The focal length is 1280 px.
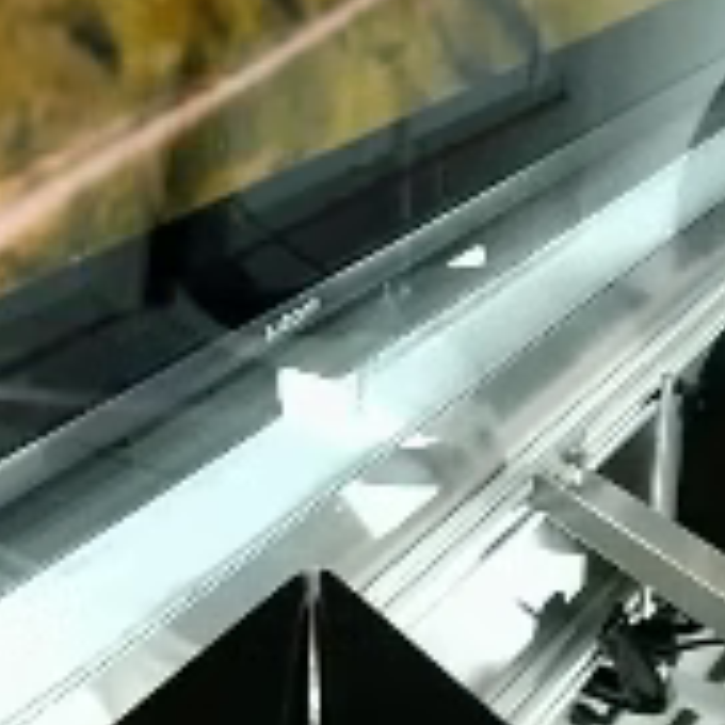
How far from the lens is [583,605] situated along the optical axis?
630 mm

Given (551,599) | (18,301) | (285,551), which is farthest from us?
(551,599)

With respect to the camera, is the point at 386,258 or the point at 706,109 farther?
the point at 706,109

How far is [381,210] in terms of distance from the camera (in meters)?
0.419

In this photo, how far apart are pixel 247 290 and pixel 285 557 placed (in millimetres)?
98

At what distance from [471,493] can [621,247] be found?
0.466ft

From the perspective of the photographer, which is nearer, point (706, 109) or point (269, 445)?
point (269, 445)

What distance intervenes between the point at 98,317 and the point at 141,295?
0.051ft

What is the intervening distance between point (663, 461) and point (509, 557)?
0.144 meters

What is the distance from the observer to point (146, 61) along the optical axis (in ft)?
1.038

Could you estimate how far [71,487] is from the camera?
33.2 centimetres

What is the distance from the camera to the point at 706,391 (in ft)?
2.173

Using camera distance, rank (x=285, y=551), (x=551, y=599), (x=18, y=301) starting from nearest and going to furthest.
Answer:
(x=18, y=301) → (x=285, y=551) → (x=551, y=599)

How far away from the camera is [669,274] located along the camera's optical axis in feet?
2.117

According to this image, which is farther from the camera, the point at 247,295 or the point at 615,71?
the point at 615,71

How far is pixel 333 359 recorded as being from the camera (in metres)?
0.416

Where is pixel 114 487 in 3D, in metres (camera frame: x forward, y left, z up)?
(0.346, 0.067, -0.034)

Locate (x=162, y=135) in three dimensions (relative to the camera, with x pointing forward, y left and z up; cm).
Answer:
(32.7, 5.1, 5.8)

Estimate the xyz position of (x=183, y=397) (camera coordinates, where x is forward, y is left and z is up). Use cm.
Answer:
(36.1, 5.0, -1.0)

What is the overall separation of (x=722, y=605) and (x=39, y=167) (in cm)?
28.9

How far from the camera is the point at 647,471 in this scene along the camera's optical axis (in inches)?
24.88

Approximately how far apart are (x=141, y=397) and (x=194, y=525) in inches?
2.01

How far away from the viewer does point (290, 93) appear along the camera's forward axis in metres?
0.366
